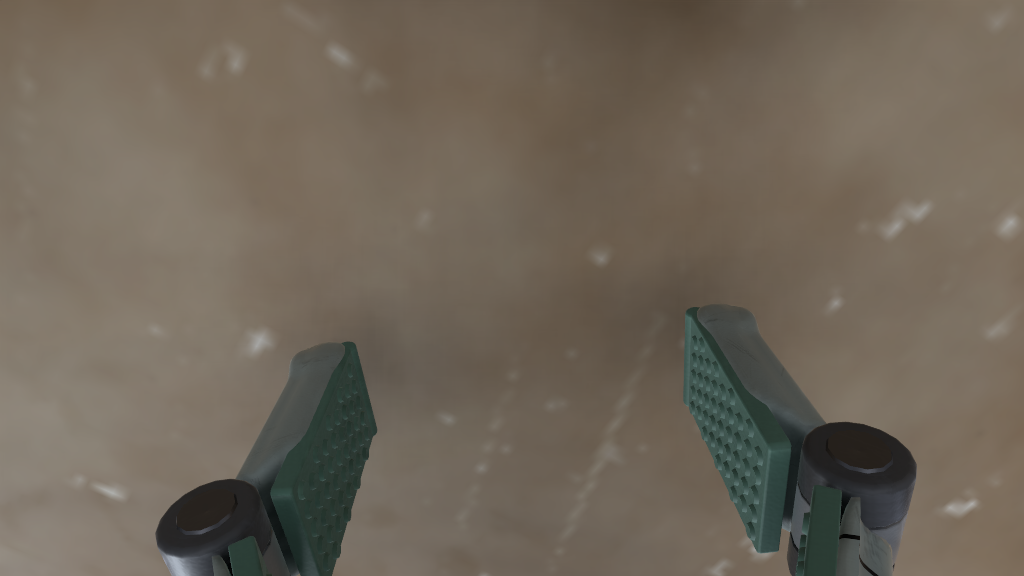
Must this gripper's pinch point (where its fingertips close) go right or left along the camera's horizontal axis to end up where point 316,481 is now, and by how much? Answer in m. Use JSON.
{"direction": "left", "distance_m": 0.036}

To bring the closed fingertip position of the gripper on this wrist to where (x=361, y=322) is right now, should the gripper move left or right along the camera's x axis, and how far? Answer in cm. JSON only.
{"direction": "left", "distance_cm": 3.9}

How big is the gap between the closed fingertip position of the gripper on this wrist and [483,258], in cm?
3.5

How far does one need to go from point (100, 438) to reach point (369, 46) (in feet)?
0.404

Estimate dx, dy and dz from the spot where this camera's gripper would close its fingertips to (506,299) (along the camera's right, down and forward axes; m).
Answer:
(-0.004, -0.020, 0.020)

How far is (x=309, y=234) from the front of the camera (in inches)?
5.76

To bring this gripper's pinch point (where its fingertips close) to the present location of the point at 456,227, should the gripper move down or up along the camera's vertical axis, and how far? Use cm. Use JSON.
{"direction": "up", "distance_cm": 3.6}

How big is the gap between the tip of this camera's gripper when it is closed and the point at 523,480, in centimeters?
5.2

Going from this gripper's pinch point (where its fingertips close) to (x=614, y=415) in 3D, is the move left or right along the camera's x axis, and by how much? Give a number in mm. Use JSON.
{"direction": "right", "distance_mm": 24}

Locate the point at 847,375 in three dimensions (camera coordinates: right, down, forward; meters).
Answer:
(0.087, 0.023, 0.166)

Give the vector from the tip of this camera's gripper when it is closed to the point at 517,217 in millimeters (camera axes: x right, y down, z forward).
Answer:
(-2, -38, 12)

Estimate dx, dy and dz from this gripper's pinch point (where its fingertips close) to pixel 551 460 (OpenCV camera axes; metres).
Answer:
(0.008, 0.024, 0.040)

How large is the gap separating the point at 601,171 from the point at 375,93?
51mm

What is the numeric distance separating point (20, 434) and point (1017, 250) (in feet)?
0.828

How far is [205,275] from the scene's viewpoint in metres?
0.150

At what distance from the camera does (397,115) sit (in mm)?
136

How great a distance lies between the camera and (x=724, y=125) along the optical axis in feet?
0.458

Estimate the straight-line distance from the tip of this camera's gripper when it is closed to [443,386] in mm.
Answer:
36

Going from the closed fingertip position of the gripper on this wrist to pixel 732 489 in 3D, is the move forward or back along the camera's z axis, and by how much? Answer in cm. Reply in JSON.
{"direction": "back", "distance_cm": 1.8}

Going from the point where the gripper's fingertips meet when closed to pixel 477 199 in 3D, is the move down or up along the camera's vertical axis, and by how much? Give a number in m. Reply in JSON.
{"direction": "up", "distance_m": 0.042}
